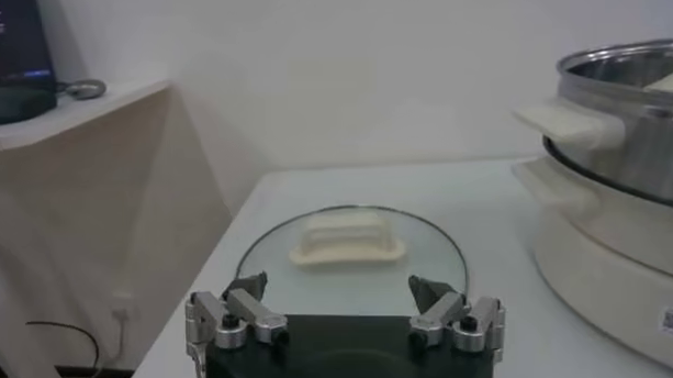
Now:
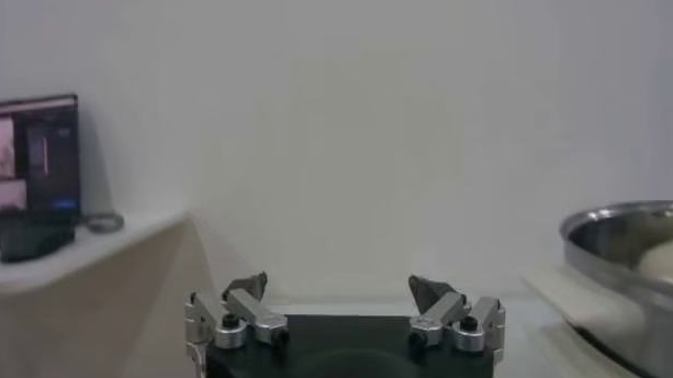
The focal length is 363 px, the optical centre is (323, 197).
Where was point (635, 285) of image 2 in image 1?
[625, 101]
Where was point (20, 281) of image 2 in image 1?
[10, 139]
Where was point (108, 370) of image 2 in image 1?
[115, 240]
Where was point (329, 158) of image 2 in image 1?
[320, 15]
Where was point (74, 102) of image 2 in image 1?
out of view
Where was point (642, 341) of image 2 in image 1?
[618, 154]
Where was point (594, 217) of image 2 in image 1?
[592, 57]
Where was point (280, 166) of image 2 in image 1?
[266, 25]
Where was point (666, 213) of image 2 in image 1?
[666, 53]
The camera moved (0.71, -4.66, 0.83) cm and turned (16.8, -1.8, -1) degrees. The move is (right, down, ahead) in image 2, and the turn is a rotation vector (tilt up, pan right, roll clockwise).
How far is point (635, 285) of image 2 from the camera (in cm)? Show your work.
In image 1: (625, 101)
Lens distortion: small
Corrected for the turn = (625, 101) rotated by (-16.8, 1.8, 1) degrees = (636, 214)
Disparity in y = 214 - 285 = -71 px
Pixels from centre = 214 - 197 = 17 px
Depth = (focal length * move down - pixels from centre * move ahead) / disparity = (363 * (-4.66) - 17 * 0.83) / (-71) = (-1691.58 - 14.11) / (-71) = -1705.69 / (-71) = 24.0 cm
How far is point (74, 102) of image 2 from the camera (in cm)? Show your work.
In image 1: out of view, so can't triangulate
Depth by eye ≈ 71.3 cm
